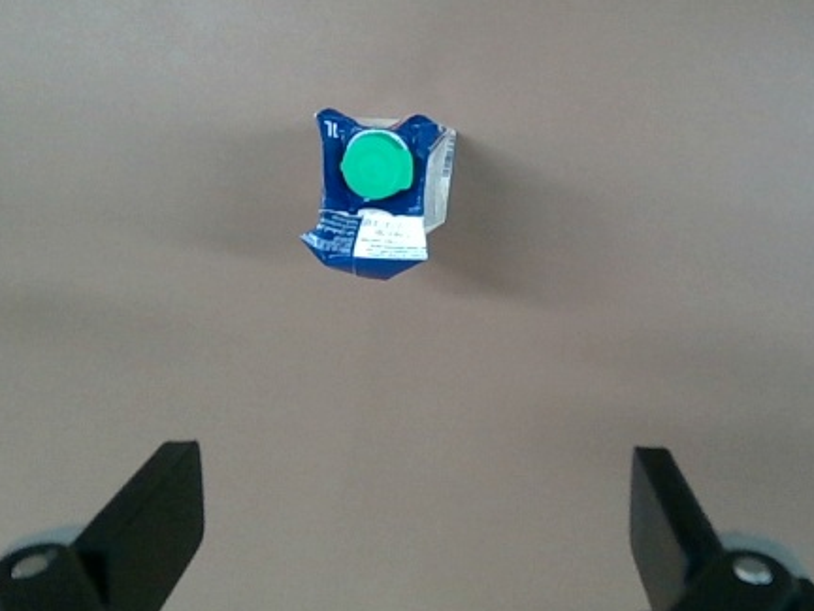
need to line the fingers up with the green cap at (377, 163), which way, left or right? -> left
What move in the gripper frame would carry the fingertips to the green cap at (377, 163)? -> 3.2 cm left, 5.5 cm up, 18.7 cm forward
